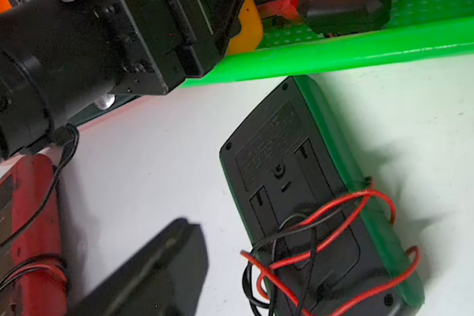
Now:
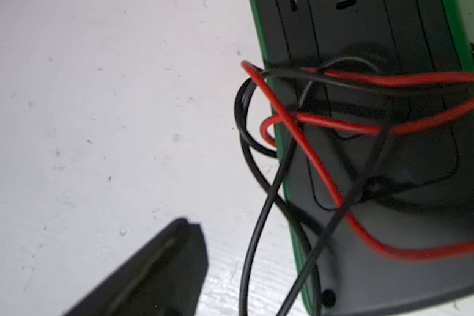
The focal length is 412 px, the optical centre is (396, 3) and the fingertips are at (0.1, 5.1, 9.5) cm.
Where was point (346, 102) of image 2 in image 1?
[297, 246]
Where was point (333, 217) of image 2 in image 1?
[294, 313]
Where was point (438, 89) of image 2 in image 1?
[337, 209]
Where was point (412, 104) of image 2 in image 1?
[327, 226]
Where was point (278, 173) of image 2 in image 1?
[270, 310]
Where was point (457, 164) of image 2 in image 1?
[359, 251]
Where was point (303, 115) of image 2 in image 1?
[274, 263]
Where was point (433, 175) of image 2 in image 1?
[349, 265]
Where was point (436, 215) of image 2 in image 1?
[355, 289]
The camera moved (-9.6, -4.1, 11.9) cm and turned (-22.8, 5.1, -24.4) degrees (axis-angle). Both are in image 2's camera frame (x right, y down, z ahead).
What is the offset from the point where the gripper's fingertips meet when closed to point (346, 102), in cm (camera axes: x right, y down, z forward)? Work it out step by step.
Match in image 1: (297, 246)
Lens distortion: small
Without the rotation = (297, 246) rotated by (22.8, -5.1, 24.4) degrees = (219, 5)
Parallax in x = 219 − 346 = -127 px
Pixels from centre = 219 − 396 = -177 px
Depth = (focal length × move right − pixels from centre × move ahead) / parallax = (412 × (-9.6) − (-177) × 11.9) / (-127) = (-3955.2 − (-2106.3)) / (-127) = -1848.9 / (-127) = 14.6 cm
Right of the camera ≈ -1.8 cm
Down from the camera ≈ 3.3 cm
Offset = (right, down, depth) − fingertips = (-1.8, 3.3, 14.6) − (0.1, 5.1, 9.5) = (-1.9, -1.8, 5.1) cm
Is that point where the fingertips would close? no
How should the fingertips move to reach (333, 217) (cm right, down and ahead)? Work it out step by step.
Match in image 1: (294, 313)
Lens distortion: small, but non-square pixels can throw off triangulation
Depth ≈ 13.0 cm
Right of the camera ≈ -2.0 cm
Down from the camera ≈ 6.3 cm
Offset = (right, down, depth) − fingertips = (-2.0, 6.3, 13.0) − (0.1, 5.1, 9.5) = (-2.1, 1.2, 3.5) cm
Is that point where the fingertips would close? no
